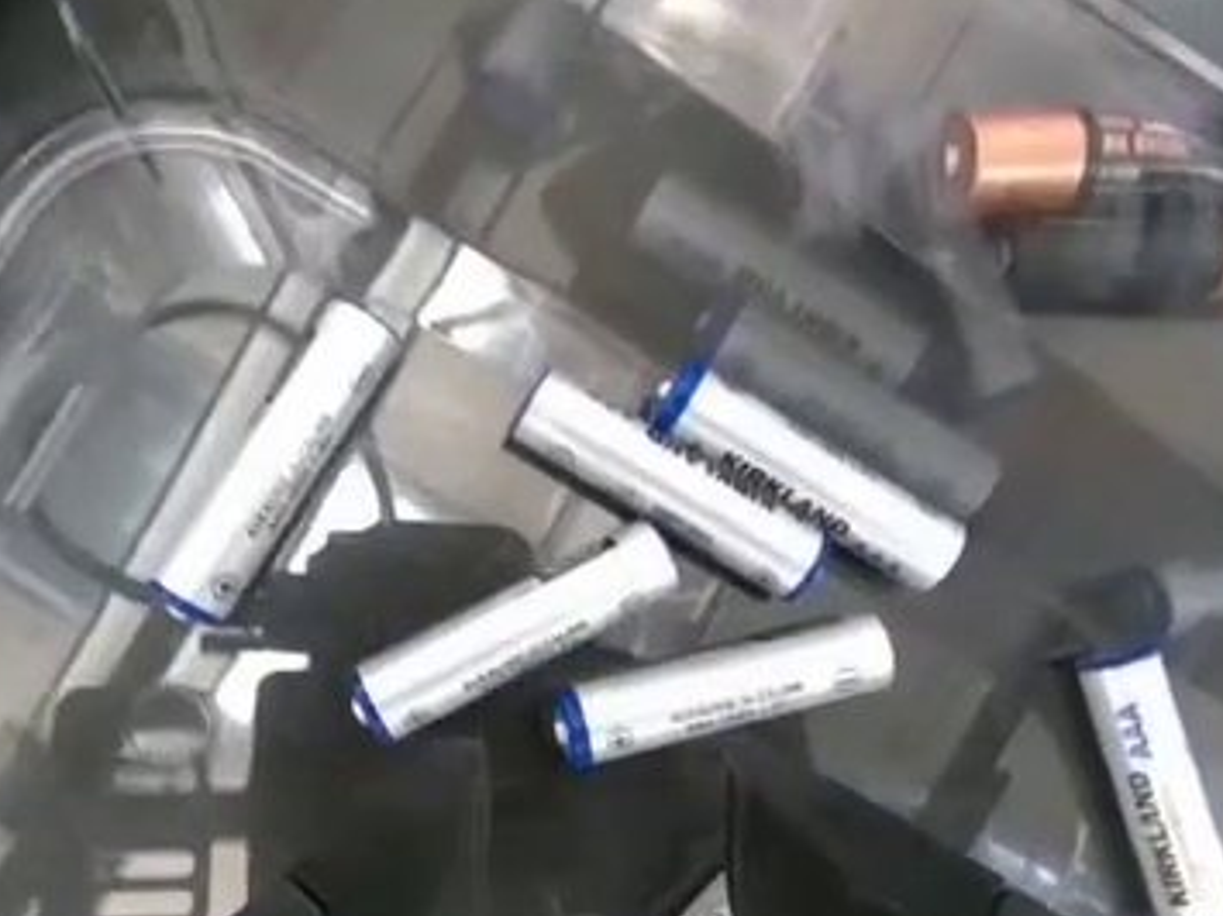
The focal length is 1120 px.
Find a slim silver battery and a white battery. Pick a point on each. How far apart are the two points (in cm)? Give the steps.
Slim silver battery: at (577, 435), depth: about 14.2 cm
White battery: at (546, 614), depth: about 13.9 cm
Difference across the image: about 2.3 cm
Depth difference = 14.2 - 13.9 = 0.3 cm
Straight-line distance = sqrt(difference across the image^2 + depth difference^2) = sqrt(2.3^2 + 0.3^2) = 2.3 cm
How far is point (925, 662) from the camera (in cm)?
15.2
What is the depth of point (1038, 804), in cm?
15.5
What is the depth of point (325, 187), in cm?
14.6
